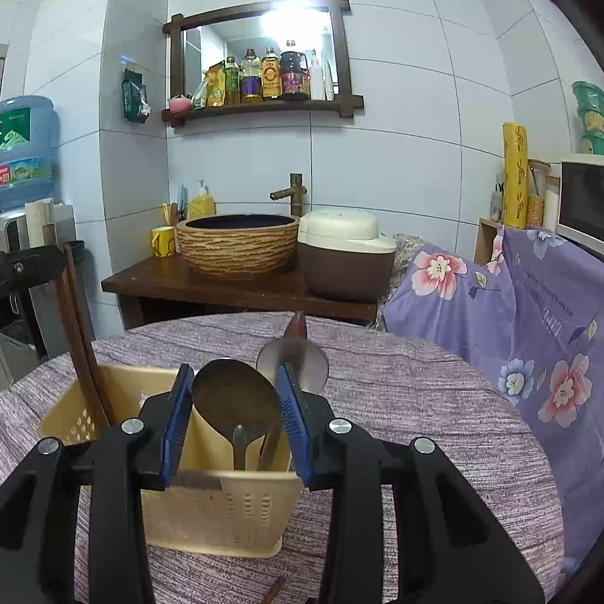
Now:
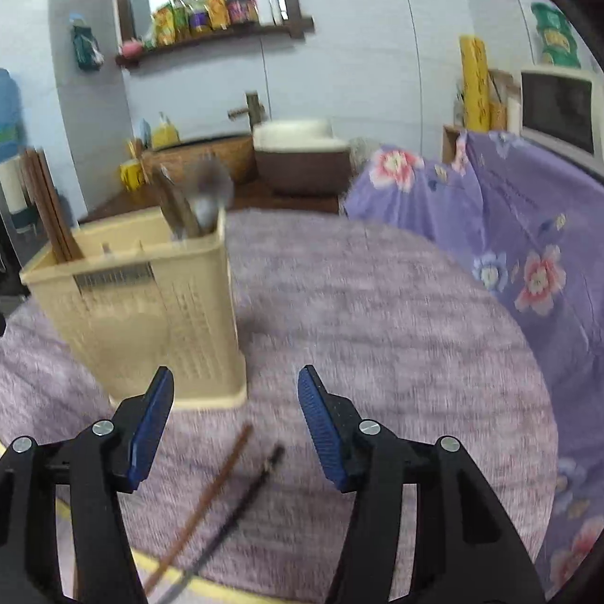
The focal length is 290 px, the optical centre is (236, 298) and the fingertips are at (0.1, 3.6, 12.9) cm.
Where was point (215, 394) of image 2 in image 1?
[248, 547]
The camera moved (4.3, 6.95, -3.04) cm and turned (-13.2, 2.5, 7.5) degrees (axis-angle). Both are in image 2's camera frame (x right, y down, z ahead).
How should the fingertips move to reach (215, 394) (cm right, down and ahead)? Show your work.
Same point in image 1: (248, 547)
Lens distortion: too large to triangulate
Estimated depth ≈ 23.3 cm
Right of the camera ≈ -1.8 cm
Down from the camera ≈ 8.0 cm
Offset = (right, down, depth) − fingertips = (-1.8, 8.0, 23.3) − (0.1, 3.6, 12.9) = (-1.9, 4.4, 10.4) cm
If I closed now, would that point be between the fingertips? no
